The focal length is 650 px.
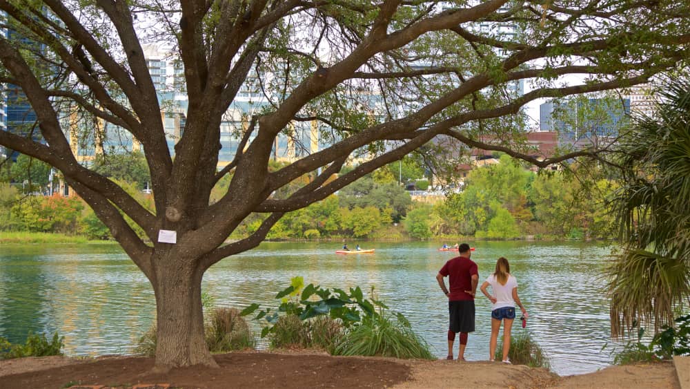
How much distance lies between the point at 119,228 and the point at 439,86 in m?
6.05

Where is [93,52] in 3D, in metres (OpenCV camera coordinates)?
(-2.94, -1.65, 7.64)

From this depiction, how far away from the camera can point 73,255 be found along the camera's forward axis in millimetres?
43438

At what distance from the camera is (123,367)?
24.1 ft

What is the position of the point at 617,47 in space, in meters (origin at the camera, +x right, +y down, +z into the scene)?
(2.63, -1.42, 6.30)

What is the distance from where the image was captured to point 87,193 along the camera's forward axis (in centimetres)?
749

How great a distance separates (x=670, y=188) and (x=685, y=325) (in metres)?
1.66

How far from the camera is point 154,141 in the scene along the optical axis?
7.63 meters

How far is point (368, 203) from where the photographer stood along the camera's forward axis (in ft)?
229

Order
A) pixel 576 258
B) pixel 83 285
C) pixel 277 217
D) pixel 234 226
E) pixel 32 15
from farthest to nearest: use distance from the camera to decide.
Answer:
pixel 576 258 → pixel 83 285 → pixel 32 15 → pixel 277 217 → pixel 234 226

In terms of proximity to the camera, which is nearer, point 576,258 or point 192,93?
point 192,93

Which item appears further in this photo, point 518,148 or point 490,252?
point 490,252

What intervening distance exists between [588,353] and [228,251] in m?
7.71

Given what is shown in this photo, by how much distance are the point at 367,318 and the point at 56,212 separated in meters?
60.2

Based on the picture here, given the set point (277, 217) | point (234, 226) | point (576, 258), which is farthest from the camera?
point (576, 258)

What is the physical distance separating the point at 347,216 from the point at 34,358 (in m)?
59.5

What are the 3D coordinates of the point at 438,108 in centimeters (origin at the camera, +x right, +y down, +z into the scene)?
(100, -91, 696)

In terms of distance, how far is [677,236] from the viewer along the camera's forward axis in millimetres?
7270

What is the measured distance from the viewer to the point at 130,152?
40.0 ft

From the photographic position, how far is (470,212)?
63906mm

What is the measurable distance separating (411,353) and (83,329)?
353 inches

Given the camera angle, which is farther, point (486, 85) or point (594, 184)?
point (594, 184)

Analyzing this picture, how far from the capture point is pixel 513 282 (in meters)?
8.46
